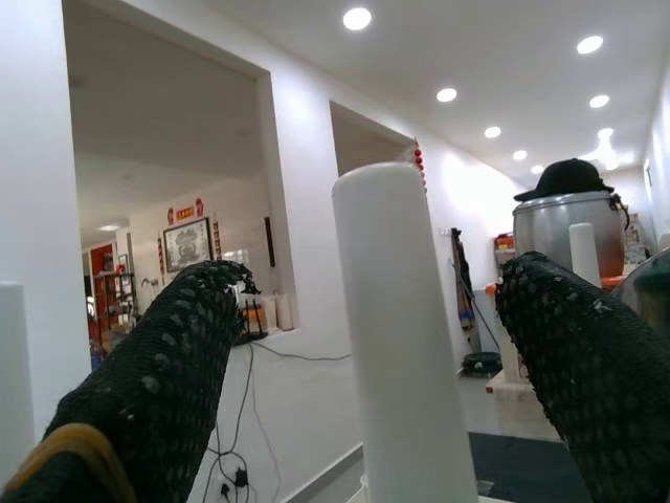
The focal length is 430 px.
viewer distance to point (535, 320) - 8.0 cm
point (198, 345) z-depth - 7.1 cm
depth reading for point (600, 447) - 6.3 cm
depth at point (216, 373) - 7.6 cm
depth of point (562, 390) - 7.2 cm
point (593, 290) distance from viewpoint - 7.6 cm
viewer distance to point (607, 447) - 6.2 cm
